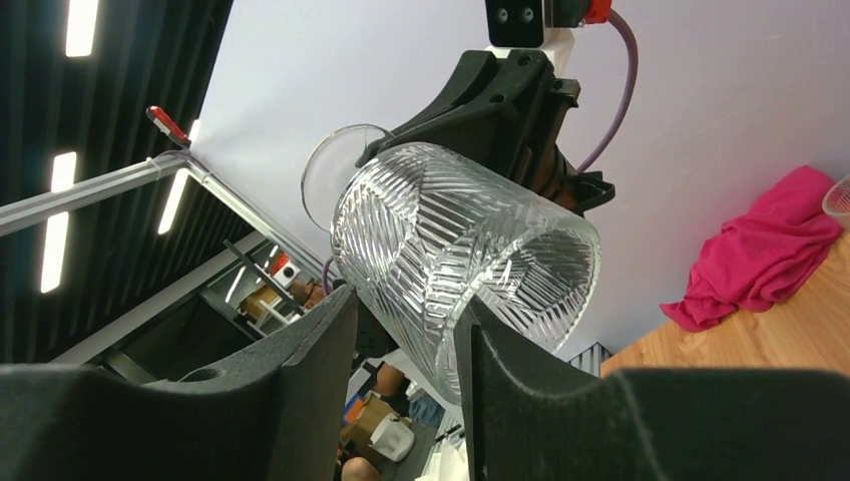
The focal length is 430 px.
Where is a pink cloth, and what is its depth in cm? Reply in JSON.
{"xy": [760, 260], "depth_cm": 55.6}
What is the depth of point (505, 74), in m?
0.25
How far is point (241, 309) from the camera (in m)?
4.51
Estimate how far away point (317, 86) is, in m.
0.79
